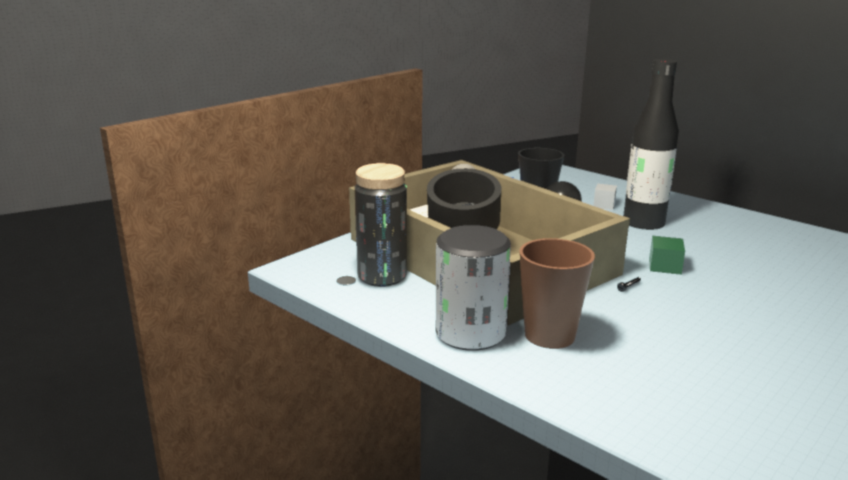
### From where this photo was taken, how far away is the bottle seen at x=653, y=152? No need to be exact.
about 39 inches

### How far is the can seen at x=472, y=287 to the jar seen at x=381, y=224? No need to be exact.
about 7 inches

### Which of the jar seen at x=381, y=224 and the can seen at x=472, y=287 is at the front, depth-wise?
the can

